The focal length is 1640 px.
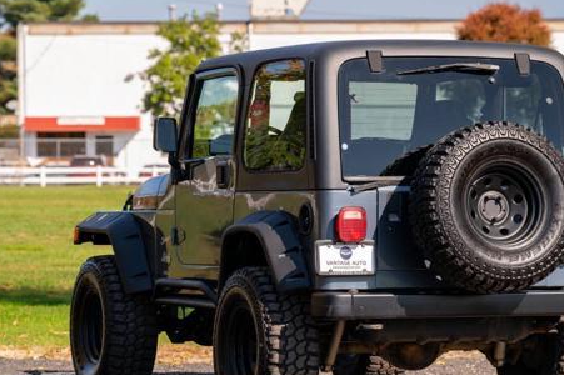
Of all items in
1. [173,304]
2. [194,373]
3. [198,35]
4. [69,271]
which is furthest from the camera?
[198,35]

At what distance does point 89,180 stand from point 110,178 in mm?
875

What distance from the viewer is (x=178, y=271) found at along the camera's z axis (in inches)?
408

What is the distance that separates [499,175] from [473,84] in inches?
33.8

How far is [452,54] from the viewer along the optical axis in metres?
9.13

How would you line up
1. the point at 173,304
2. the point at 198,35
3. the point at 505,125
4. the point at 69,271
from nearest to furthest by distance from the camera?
the point at 505,125, the point at 173,304, the point at 69,271, the point at 198,35

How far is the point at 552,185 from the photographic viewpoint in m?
8.52

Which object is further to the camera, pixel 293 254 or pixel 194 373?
pixel 194 373

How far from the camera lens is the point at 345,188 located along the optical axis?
28.3ft

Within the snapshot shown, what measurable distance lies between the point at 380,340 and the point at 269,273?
2.34ft

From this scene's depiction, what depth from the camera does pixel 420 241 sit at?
845 centimetres

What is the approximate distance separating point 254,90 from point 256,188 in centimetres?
60

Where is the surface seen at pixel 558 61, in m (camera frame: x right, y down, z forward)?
(1.57, -0.71, 9.31)

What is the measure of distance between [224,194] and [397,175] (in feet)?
4.49

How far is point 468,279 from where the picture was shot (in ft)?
27.5

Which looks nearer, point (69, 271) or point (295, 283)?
point (295, 283)

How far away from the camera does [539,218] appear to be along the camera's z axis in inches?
336

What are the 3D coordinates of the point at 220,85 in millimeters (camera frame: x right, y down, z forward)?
(-376, -626, 10125)

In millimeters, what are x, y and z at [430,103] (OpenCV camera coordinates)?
(820, -466, 9059)

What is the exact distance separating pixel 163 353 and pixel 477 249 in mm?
5987

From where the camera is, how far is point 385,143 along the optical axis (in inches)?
348

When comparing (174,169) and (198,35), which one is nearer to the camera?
(174,169)

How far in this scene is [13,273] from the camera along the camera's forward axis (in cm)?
2342
